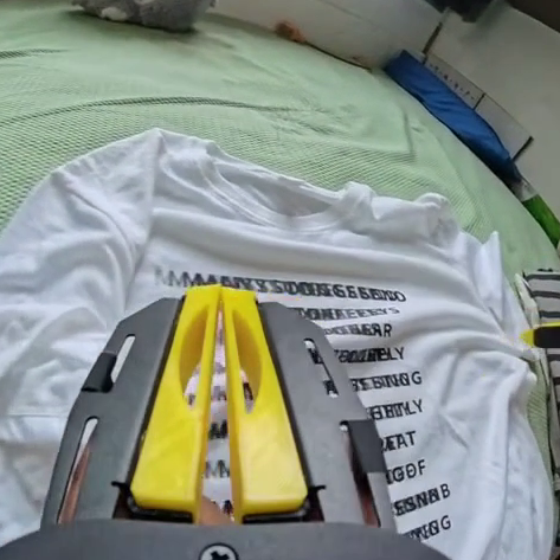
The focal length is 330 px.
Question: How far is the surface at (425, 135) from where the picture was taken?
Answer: 100.6 centimeters

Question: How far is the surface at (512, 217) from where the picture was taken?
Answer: 91.8 centimeters

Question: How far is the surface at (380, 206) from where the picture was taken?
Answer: 45.3 centimeters

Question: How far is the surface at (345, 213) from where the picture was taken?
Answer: 44.9 centimeters

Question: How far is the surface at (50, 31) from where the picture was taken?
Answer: 62.0 centimeters

